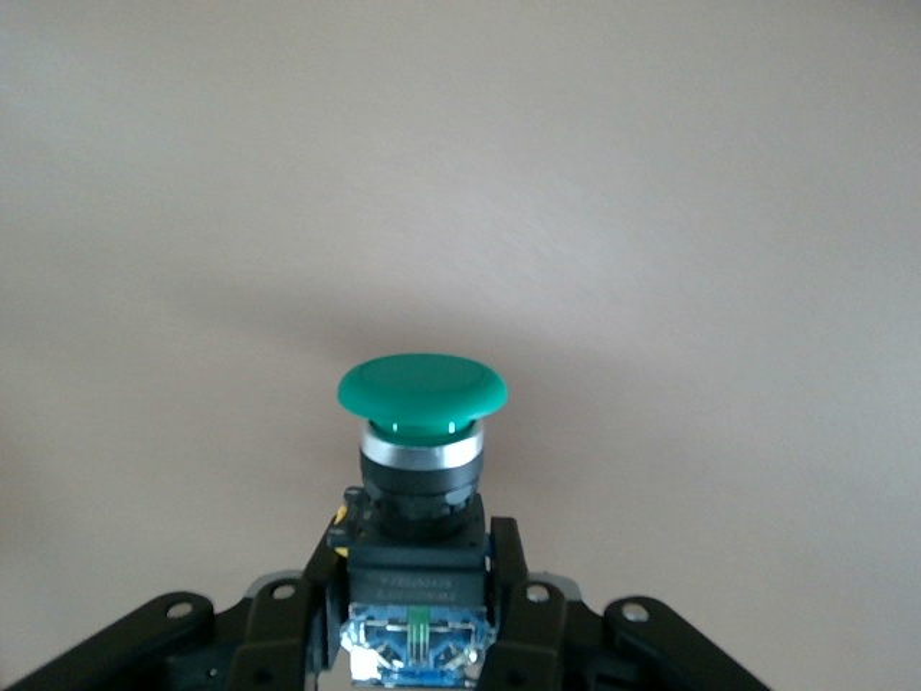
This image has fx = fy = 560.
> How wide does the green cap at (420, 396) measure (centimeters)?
About 3.8cm.
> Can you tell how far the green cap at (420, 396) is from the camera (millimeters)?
About 123mm.
